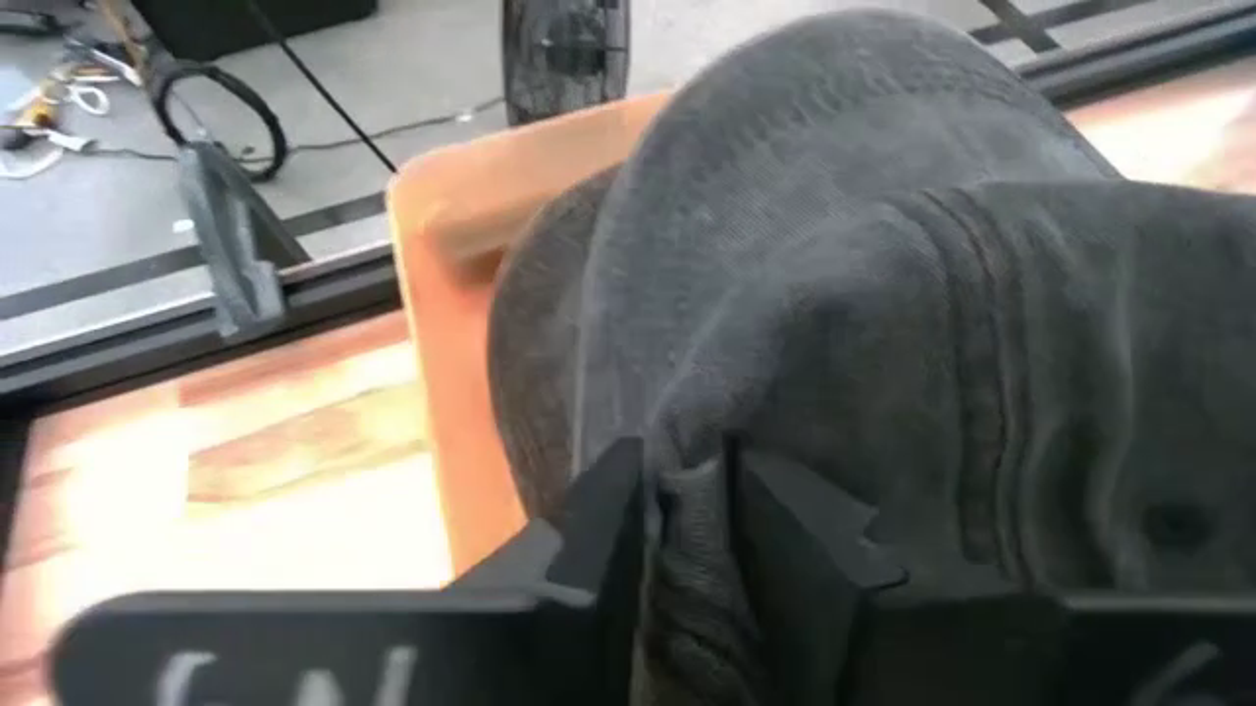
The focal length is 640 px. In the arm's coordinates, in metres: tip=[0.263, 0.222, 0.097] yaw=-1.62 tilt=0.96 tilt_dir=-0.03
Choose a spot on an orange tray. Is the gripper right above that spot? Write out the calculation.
Orange tray: at (450, 255)
Going straight down, the gripper lands at: (691, 469)
Gap right in the image ≈ -0.078 m
Gap up in the image ≈ 0.113 m
Image right, in the arm's axes = (cos(yaw), sin(yaw)) = (cos(-1.62), sin(-1.62)) = (-0.049, -0.999)
Image up, in the arm's axes = (-sin(yaw), cos(yaw)) = (0.999, -0.049)
Move = gap right × image right + gap up × image up = -0.078 × (-0.049, -0.999) + 0.113 × (0.999, -0.049) = (0.117, 0.072) m
New position = tip + move = (0.263, 0.222) + (0.117, 0.072) = (0.380, 0.294) m
Length of the move = √(0.117² + 0.072²) = 0.137 m
Lined up (within 0.02 m)? 0.137 ≥ 0.02, so no
